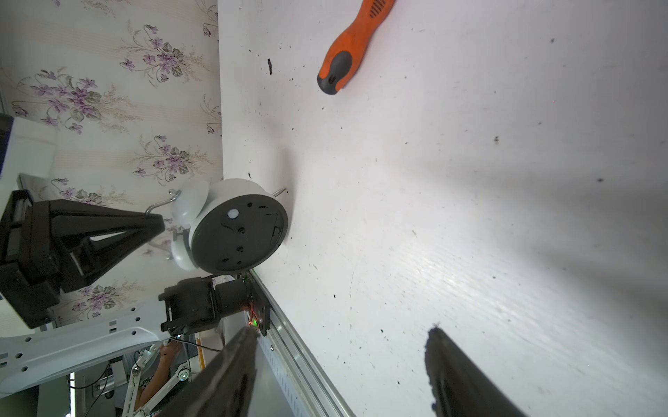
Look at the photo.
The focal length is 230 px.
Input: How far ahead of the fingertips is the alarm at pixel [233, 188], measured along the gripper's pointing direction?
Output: Looks like 188 millimeters.
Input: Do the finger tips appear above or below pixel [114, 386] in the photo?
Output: In the photo, the finger tips are above pixel [114, 386].
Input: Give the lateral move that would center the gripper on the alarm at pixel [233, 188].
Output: I'd say 120 millimeters left.
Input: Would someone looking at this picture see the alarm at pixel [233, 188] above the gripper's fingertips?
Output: Yes.
